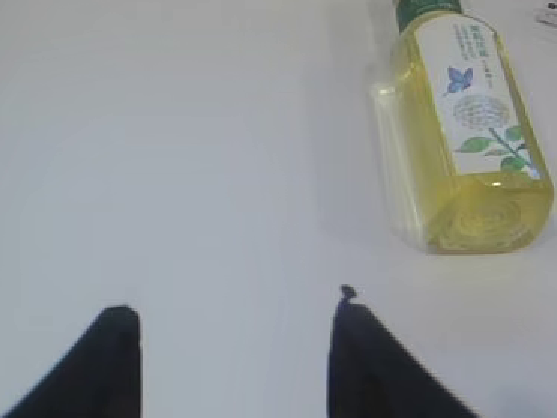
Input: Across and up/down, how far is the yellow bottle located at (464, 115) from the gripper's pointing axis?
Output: right: 12.3 cm, down: 4.4 cm
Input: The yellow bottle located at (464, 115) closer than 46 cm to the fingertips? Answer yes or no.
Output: yes
